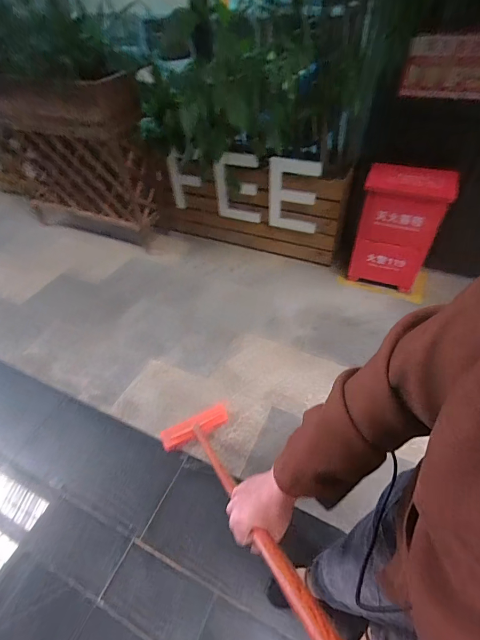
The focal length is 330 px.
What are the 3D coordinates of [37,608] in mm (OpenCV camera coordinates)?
(-583, 828, 939)

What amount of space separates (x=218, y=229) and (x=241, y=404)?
42.28 inches

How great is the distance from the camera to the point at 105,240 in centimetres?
206.0

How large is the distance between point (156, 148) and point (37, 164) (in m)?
0.773

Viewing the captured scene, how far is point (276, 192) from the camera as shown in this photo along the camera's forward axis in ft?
5.250

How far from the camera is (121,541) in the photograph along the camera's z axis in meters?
1.003

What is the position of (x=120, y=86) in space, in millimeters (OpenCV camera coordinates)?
(-517, -1010, 1412)

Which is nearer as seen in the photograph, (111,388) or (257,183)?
(111,388)

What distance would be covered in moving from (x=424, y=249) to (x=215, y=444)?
1.219 meters

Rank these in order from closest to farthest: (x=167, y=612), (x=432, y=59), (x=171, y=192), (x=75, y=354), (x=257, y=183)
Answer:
1. (x=167, y=612)
2. (x=432, y=59)
3. (x=75, y=354)
4. (x=257, y=183)
5. (x=171, y=192)

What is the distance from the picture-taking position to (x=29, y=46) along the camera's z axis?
1422 millimetres

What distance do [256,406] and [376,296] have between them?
849 mm

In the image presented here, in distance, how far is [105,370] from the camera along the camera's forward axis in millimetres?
1431

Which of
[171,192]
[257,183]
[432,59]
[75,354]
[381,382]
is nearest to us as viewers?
[381,382]

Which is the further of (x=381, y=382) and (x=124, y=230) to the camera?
(x=124, y=230)

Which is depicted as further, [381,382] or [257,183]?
[257,183]

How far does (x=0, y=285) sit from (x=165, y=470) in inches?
56.03

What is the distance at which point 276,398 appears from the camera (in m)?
1.301

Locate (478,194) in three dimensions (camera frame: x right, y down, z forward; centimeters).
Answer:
(99.9, -52.5, 137.2)

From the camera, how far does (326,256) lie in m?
1.727

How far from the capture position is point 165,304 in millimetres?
1714

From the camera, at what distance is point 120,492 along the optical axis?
1111 mm

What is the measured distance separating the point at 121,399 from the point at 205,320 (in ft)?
1.632
